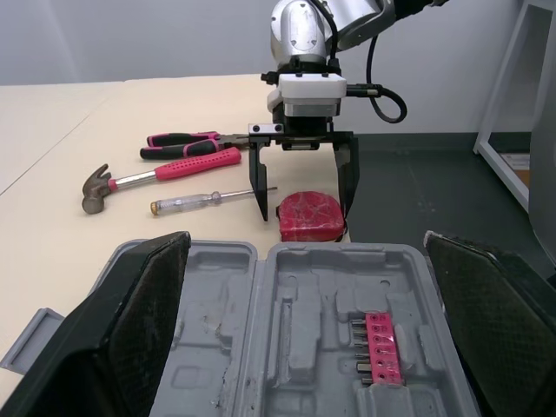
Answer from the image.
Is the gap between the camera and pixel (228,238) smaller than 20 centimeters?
nope
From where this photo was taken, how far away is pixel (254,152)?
Depth: 30.0 centimeters.
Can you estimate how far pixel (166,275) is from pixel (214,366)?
Around 15.6 centimeters, point to point.
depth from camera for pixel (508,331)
That's 6.6 centimeters.
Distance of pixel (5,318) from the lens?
Roughly 25.5 centimeters from the viewpoint.
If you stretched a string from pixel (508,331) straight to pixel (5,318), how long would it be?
They're about 32.2 centimeters apart.
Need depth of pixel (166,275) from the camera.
It's roughly 8.0 centimeters from the lens.
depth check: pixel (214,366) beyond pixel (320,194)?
nope
